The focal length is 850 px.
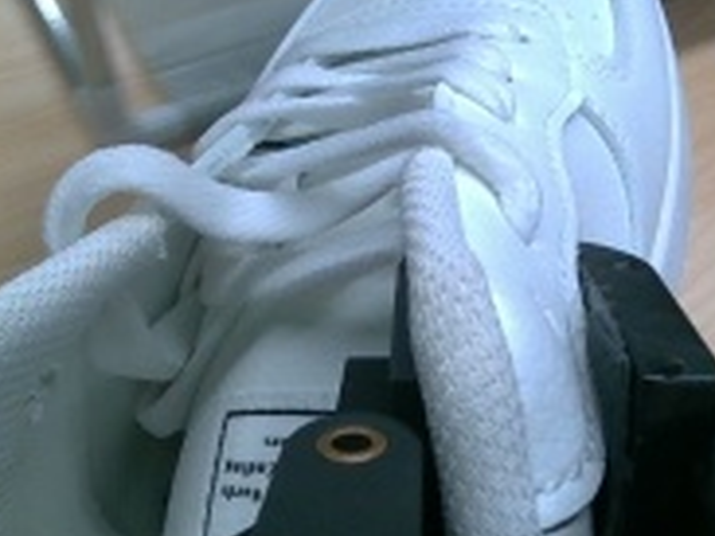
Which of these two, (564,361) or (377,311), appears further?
(377,311)

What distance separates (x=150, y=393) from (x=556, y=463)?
0.073 meters

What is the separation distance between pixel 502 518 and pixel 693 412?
21mm

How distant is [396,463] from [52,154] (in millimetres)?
241

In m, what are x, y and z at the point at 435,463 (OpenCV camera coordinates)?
(0.008, 0.019, 0.082)

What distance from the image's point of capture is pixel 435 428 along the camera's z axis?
82 mm

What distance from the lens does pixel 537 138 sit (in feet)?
0.398

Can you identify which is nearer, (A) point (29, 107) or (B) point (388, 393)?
(B) point (388, 393)

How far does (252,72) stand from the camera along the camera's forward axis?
0.999ft

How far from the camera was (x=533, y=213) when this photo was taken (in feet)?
0.328

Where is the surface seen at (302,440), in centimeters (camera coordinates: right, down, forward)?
(-0.5, 1.6, 7.7)

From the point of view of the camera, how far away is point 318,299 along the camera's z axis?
12.0cm

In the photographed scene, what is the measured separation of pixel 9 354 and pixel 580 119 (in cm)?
9.3

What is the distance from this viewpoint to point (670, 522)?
79 mm

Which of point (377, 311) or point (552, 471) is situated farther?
point (377, 311)

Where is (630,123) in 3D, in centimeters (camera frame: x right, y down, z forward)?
(5.1, -2.7, 15.4)

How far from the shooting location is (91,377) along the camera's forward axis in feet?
0.379

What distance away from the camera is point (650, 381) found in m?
0.077

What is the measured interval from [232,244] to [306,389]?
0.026 metres

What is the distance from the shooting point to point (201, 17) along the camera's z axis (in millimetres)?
317

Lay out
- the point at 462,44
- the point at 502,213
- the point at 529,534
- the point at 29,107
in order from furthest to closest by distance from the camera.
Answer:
the point at 29,107, the point at 462,44, the point at 502,213, the point at 529,534

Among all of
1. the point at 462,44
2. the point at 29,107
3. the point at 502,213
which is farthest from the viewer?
the point at 29,107

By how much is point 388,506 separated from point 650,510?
0.029 m
